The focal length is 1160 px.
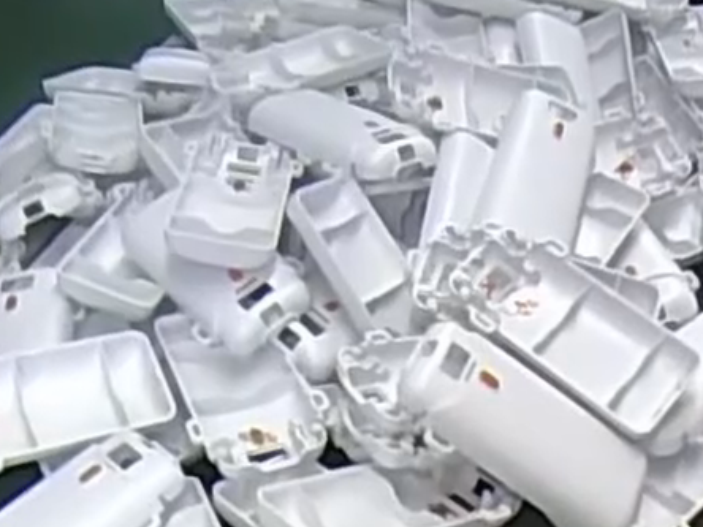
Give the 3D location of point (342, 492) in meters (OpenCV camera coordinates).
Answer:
(-0.003, 0.079, 0.405)

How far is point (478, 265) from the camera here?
0.465 m

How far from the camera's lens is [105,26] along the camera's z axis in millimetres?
1271

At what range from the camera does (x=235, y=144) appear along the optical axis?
53.6 cm

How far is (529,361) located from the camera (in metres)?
0.425

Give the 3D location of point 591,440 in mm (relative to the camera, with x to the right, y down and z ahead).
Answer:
(86, 63, 419)

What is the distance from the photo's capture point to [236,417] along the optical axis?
1.458 feet

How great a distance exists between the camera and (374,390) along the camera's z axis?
0.430 meters

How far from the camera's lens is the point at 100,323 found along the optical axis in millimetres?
492

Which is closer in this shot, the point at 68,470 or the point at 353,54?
the point at 68,470

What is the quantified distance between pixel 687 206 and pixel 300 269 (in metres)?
0.222

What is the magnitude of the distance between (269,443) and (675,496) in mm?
150

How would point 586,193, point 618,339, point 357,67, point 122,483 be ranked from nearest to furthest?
1. point 122,483
2. point 618,339
3. point 586,193
4. point 357,67

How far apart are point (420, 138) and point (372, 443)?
14.8cm

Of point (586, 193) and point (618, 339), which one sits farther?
point (586, 193)

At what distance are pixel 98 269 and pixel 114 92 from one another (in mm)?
168

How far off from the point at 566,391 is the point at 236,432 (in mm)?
124

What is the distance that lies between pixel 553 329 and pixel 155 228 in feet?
0.589

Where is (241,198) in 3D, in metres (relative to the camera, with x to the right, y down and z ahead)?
(-0.048, -0.028, 0.506)

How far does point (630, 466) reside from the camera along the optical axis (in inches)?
16.54

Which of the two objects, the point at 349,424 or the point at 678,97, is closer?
the point at 349,424

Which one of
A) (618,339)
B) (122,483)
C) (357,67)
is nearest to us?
(122,483)

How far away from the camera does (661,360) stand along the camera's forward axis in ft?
1.420
